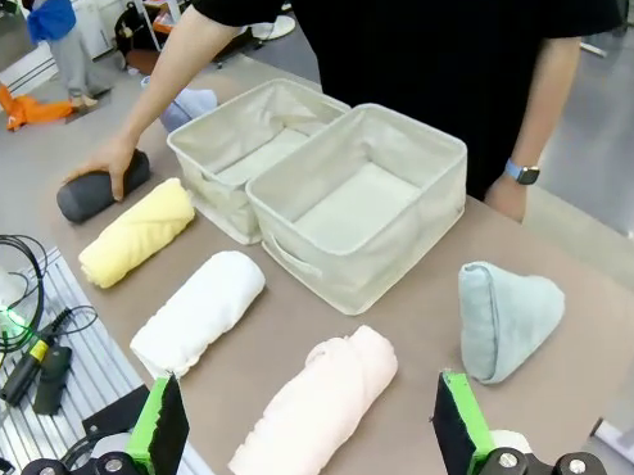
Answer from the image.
### what depth is the spot at pixel (493, 396) at
A rough figure will do. Tell me briefly.
The spot at pixel (493, 396) sits 55cm from the camera.

### what depth is the spot at pixel (521, 356) at
A rough figure will do. Tell me briefly.
The spot at pixel (521, 356) sits 54cm from the camera.

### what depth is the spot at pixel (119, 60) at
A rough figure will do. Tell me briefly.
The spot at pixel (119, 60) sits 357cm from the camera.

### what depth is the spot at pixel (573, 281) at
A rough figure will do. Tell me briefly.
The spot at pixel (573, 281) sits 64cm from the camera.

### what depth is the spot at pixel (71, 63) at
A rough figure will do. Tell me briefly.
The spot at pixel (71, 63) sits 277cm from the camera.

### what depth is the spot at pixel (220, 39) at
A rough figure will do. Tell me briefly.
The spot at pixel (220, 39) sits 77cm from the camera.

### depth of the spot at pixel (521, 473)
A rough figure will do. Tell me briefly.
The distance between the lens and the spot at pixel (521, 473) is 9cm.

### Taking depth into account, what's the distance between the spot at pixel (573, 281) and the spot at pixel (521, 356)? A rough figure will do. Tell me briefly.
Between the spot at pixel (573, 281) and the spot at pixel (521, 356), the distance is 18cm.

